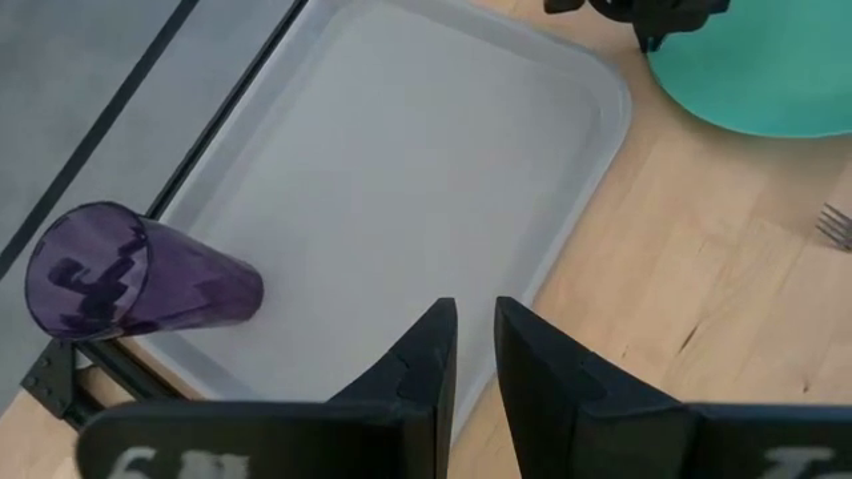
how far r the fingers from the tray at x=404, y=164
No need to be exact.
13 in.
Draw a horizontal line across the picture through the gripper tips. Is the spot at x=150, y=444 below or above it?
Below.
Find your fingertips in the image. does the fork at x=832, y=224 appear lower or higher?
Higher.
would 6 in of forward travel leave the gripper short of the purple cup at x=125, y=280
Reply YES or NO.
YES.
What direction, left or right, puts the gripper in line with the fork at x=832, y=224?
Right.
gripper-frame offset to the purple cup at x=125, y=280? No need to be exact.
Left by 9 in; down by 3 in; forward by 7 in.
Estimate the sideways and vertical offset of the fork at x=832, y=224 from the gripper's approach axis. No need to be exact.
Right by 13 in; down by 2 in.
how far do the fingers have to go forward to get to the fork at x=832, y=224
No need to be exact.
10 in.
